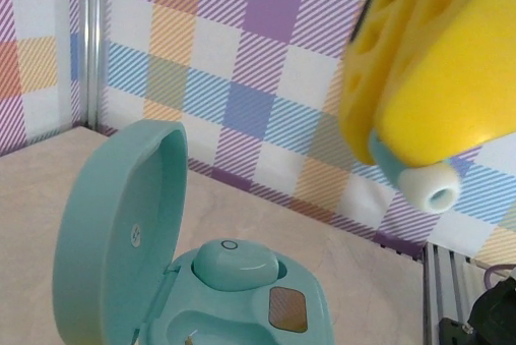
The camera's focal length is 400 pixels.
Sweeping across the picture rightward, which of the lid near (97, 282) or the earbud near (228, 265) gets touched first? the lid
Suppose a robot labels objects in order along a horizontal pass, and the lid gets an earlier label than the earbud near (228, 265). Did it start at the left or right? left
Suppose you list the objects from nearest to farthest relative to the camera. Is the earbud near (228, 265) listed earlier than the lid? no
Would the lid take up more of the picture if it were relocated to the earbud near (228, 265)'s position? no
